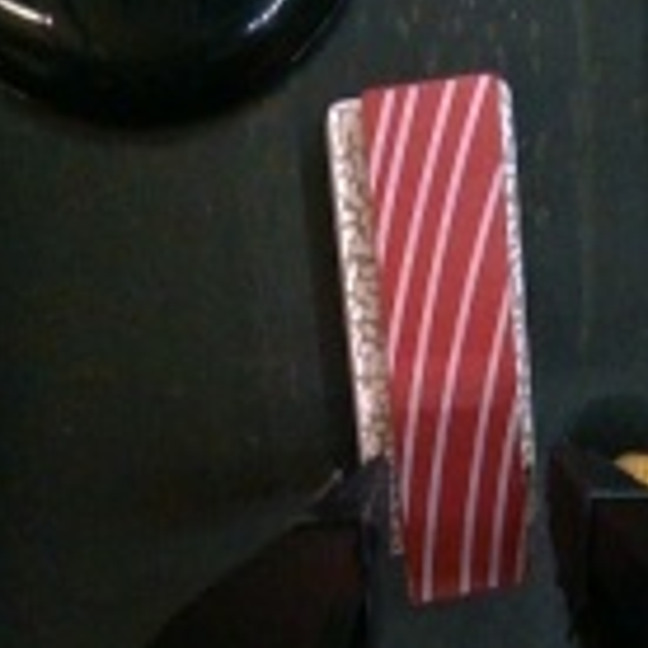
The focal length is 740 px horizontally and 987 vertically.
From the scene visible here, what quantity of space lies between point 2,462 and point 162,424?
3.2 centimetres

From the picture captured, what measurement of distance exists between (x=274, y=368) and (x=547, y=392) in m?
0.060

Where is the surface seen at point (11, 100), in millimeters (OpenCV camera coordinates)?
(-59, -32, 154)

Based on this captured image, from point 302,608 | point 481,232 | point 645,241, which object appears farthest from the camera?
point 645,241

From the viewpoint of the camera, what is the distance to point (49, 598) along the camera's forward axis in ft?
0.534

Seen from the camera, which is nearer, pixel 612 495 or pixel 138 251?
pixel 612 495

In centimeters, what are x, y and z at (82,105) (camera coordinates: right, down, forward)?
(-4.5, -3.1, 15.1)

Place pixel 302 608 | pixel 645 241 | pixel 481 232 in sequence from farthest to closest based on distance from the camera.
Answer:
1. pixel 645 241
2. pixel 481 232
3. pixel 302 608

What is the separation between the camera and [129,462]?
0.527 feet

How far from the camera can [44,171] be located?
0.155 meters

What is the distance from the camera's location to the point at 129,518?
0.530 feet

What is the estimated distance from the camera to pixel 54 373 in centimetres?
15.9

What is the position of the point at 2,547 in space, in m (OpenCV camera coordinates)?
(-0.066, 0.035, 0.162)

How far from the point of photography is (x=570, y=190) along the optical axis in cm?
15.6

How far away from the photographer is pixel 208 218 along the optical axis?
0.513 feet

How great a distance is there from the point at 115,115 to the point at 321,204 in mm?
41

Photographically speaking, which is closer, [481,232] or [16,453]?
[481,232]

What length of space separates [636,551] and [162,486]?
0.334ft

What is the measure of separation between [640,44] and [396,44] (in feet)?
0.174

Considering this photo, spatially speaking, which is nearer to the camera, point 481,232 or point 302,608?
point 302,608

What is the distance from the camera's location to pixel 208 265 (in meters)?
0.157

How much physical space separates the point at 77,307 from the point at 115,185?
20 millimetres

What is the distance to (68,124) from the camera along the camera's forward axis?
0.155 m
